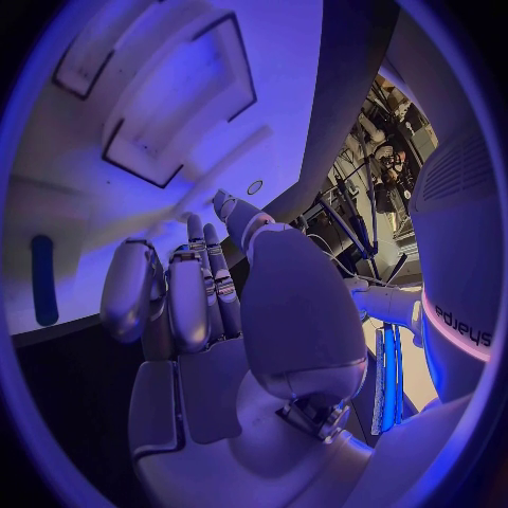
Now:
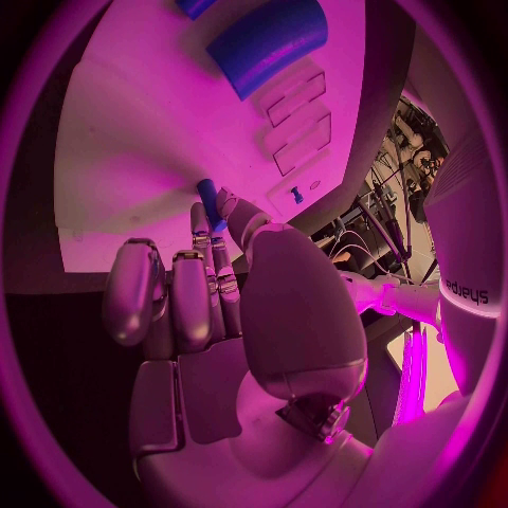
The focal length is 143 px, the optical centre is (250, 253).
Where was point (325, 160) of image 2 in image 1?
[267, 147]
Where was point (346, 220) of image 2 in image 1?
[308, 216]
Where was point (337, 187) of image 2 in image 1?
[294, 185]
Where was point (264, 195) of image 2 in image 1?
[168, 214]
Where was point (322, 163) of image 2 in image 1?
[262, 153]
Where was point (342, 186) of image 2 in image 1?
[300, 184]
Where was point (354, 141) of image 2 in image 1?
[313, 119]
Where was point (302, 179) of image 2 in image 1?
[229, 181]
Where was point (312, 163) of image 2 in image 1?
[242, 153]
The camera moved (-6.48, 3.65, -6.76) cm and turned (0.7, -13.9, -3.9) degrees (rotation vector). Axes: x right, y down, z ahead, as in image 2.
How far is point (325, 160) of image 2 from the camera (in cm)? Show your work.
Match in image 1: (267, 147)
Lens distortion: too large to triangulate
Depth by eye ~ 18.8 cm
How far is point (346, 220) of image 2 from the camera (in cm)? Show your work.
Match in image 1: (308, 216)
Lens distortion: too large to triangulate
Depth by eye ~ 117.9 cm
